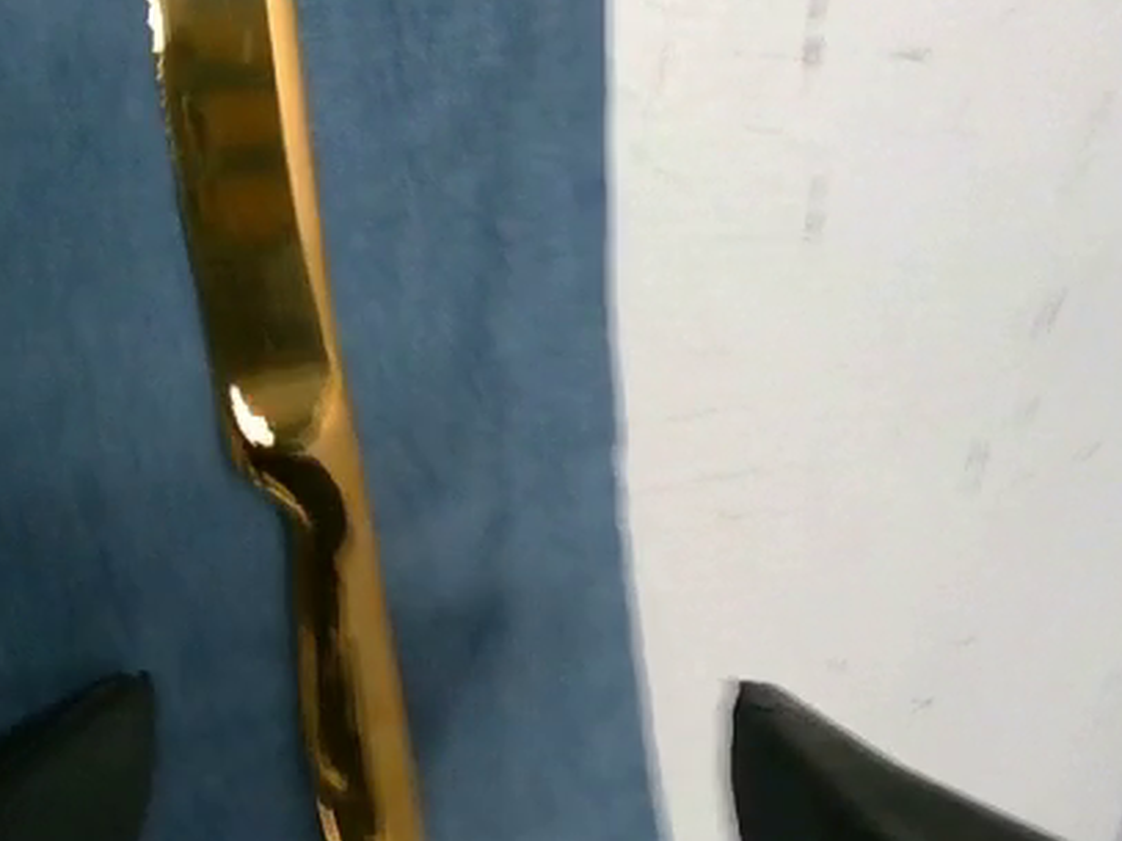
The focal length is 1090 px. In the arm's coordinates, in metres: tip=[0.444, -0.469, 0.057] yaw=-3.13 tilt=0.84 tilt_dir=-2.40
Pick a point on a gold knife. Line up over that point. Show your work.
Gold knife: at (224, 20)
Where the gripper would land: (338, 644)
Offset right in the picture ~ -0.012 m
Offset up in the picture ~ 0.086 m
Picture right, in the arm's axes = (cos(yaw), sin(yaw)) = (cos(-3.13), sin(-3.13)) = (-1.000, -0.012)
Picture up, in the arm's axes = (-sin(yaw), cos(yaw)) = (0.012, -1.000)
Move = offset right * picture right + offset up * picture up = -0.012 * (-1.000, -0.012) + 0.086 * (0.012, -1.000) = (0.013, -0.086) m
Goal = tip + move = (0.444, -0.469) + (0.013, -0.086) = (0.457, -0.555) m
Length of the move = sqrt(0.013**2 + (-0.086)**2) = 0.087 m
Lined up already (within 0.02 m)? 0.087 >= 0.02, so no
